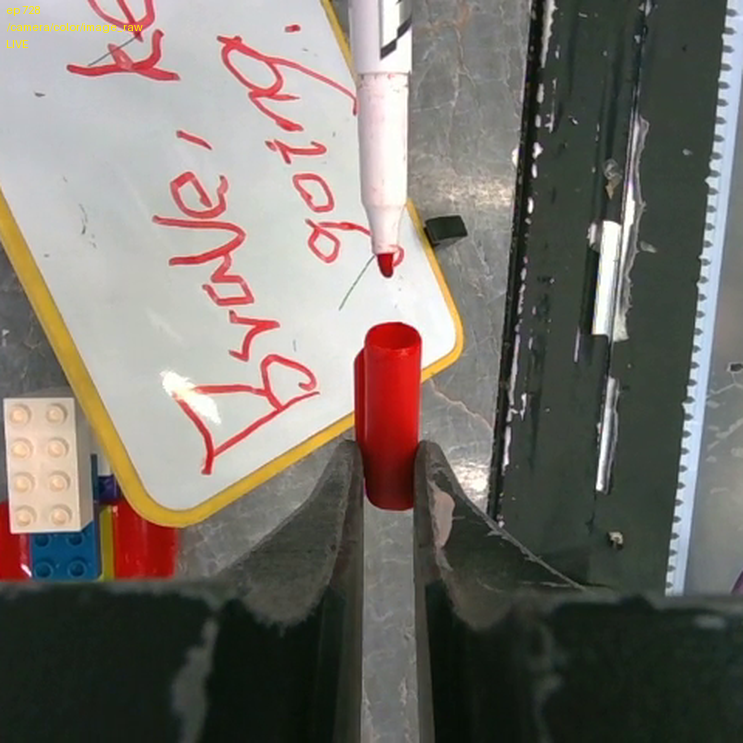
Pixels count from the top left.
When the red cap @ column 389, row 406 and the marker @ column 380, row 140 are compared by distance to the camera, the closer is the marker.
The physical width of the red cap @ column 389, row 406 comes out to 1.3 centimetres.
